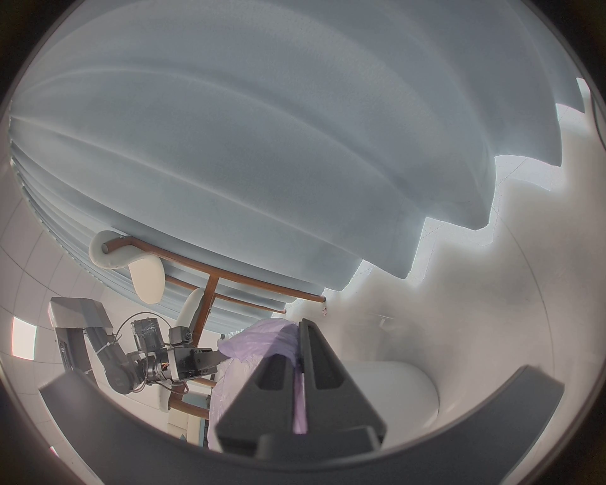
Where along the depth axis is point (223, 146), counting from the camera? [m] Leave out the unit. 0.180
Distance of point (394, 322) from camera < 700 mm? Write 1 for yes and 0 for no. 1
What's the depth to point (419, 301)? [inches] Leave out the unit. 11.1
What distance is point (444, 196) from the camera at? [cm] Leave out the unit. 19.4
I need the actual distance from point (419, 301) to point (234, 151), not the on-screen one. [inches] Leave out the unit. 16.3
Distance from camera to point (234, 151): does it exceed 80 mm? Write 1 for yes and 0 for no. 1
